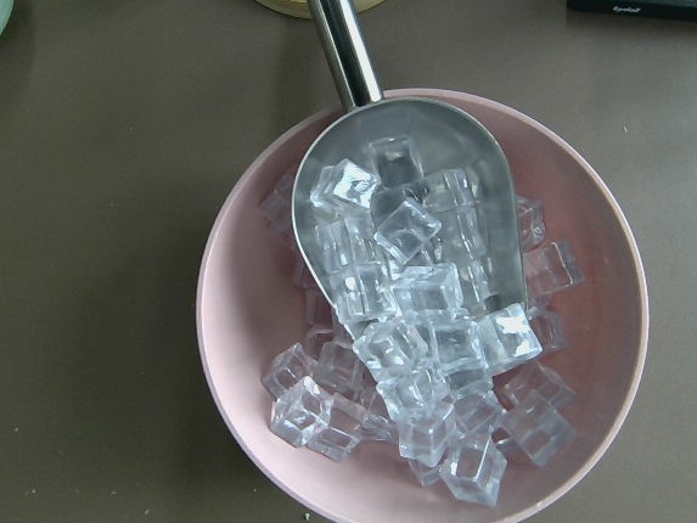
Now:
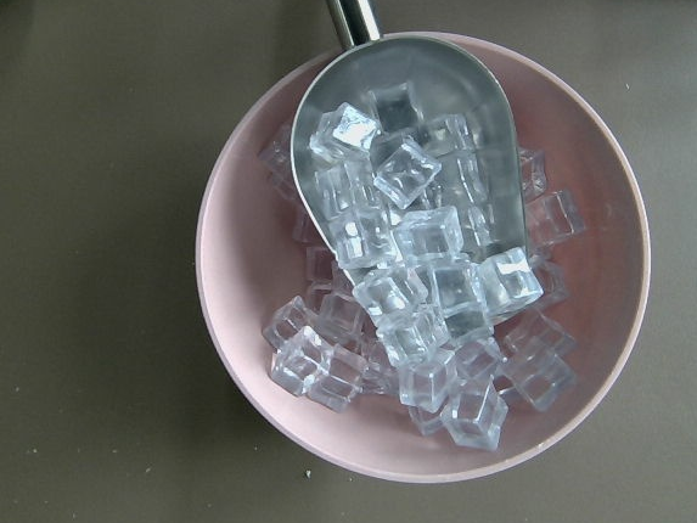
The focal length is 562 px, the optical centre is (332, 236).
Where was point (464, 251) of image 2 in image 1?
[463, 306]
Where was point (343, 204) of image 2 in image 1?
[343, 260]
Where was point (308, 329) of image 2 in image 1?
[307, 379]
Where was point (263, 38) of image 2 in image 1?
[263, 78]
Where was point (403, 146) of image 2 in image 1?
[403, 203]
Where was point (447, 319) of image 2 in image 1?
[446, 376]
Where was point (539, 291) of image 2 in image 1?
[538, 348]
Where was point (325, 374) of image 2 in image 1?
[324, 425]
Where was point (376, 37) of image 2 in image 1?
[376, 96]
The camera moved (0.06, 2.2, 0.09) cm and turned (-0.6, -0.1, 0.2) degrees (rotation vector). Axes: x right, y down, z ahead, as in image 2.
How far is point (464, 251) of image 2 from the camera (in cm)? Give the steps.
Same point in image 1: (463, 306)
Lens distortion: small
Without the rotation = (463, 306) rotated by (0.6, 0.1, -0.2) degrees = (464, 300)
Disparity in y = 300 − 251 = 49 px
Pixels from centre = 300 − 236 = 64 px
Depth = (focal length × move down − pixels from centre × move ahead) / disparity = (562 × 2.2 − 64 × 0.09) / 49 = (1236.4 − 5.76) / 49 = 1230.64 / 49 = 25.1 cm
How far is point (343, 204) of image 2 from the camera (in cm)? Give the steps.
Same point in image 1: (343, 260)
Lens distortion: small
Without the rotation = (343, 260) rotated by (0.6, 0.1, -0.2) degrees = (344, 254)
Disparity in y = 254 − 204 = 50 px
Pixels from centre = 254 − 236 = 18 px
Depth = (focal length × move down − pixels from centre × move ahead) / disparity = (562 × 2.2 − 18 × 0.09) / 50 = (1236.4 − 1.62) / 50 = 1234.78 / 50 = 24.7 cm
